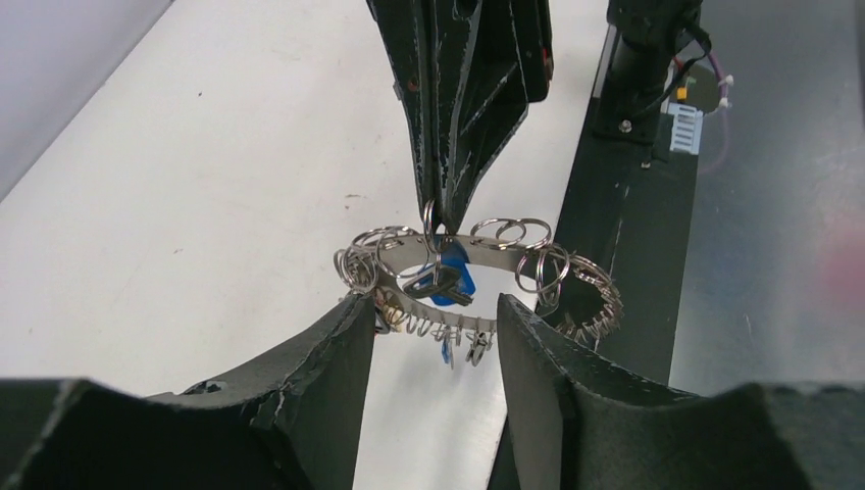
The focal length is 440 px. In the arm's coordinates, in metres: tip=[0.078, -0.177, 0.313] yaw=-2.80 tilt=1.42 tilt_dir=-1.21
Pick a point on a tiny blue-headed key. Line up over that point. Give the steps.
Tiny blue-headed key: at (455, 257)
Going straight down, the gripper lands at: (467, 433)
Gap right in the picture ≈ 0.007 m, after correcting for the viewing angle (in raw pixels, the point is left of the landing spot)
Gap up in the picture ≈ 0.024 m
Picture right, in the arm's axes = (cos(yaw), sin(yaw)) = (cos(-2.80), sin(-2.80)) = (-0.942, -0.335)
Picture up, in the arm's axes = (-sin(yaw), cos(yaw)) = (0.335, -0.942)
Move = gap right × picture right + gap up × picture up = 0.007 × (-0.942, -0.335) + 0.024 × (0.335, -0.942) = (0.001, -0.025) m
Goal = tip + move = (0.078, -0.177) + (0.001, -0.025) = (0.079, -0.202) m
Distance to move = √(0.001² + (-0.025)²) = 0.025 m
Lined up already (within 0.02 m)? 0.025 ≥ 0.02, so no
